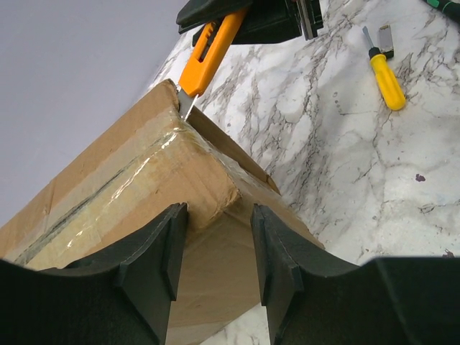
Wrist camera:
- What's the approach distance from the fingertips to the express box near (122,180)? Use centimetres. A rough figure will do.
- Close to 3cm.
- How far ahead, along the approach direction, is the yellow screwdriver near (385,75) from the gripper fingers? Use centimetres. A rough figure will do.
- 23cm from the fingertips.
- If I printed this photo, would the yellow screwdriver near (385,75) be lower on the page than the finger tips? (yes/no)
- No.
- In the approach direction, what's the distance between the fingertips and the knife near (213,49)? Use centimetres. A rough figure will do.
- Around 12cm to go.
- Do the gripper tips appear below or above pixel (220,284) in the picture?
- In the picture, the gripper tips are above pixel (220,284).
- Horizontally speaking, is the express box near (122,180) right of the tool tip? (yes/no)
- no
